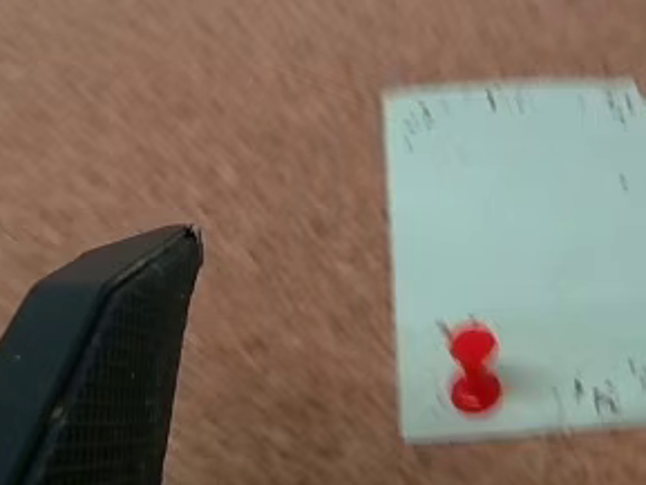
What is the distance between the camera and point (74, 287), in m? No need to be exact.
0.08 metres
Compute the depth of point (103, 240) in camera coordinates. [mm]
154 millimetres
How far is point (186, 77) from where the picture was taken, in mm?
182 millimetres
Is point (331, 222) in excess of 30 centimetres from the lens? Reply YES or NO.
NO
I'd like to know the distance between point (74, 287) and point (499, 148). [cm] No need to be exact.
10 centimetres
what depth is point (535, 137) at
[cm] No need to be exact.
16 centimetres
